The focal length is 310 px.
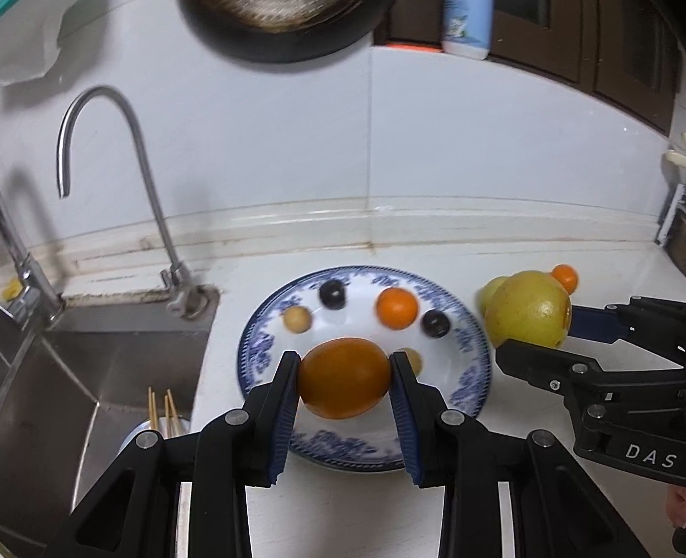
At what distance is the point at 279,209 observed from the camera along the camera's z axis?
1.206ft

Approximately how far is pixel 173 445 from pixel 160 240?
368mm

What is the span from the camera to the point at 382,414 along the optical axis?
215mm

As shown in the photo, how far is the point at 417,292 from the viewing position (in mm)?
313

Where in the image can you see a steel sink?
(47, 383)

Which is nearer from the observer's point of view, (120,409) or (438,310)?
(438,310)

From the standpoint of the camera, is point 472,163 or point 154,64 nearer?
point 154,64

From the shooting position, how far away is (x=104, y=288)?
1.129 feet

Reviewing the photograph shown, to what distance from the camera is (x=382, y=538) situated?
0.471 ft

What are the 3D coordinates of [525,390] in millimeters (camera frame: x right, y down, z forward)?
(160, 98, 224)

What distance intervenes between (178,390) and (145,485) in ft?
1.25

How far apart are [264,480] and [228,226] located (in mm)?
347

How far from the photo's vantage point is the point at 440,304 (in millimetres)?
298

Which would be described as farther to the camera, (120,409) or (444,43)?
(120,409)

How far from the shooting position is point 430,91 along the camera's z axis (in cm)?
29.0

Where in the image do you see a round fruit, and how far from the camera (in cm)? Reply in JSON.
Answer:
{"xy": [344, 379], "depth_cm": 10.1}

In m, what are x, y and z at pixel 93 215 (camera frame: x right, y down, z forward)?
(-0.361, -0.092, 0.330)

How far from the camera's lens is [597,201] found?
392 millimetres

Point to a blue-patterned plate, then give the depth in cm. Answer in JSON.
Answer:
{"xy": [473, 342], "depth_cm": 25.7}

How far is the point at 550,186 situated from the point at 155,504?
51.8 cm
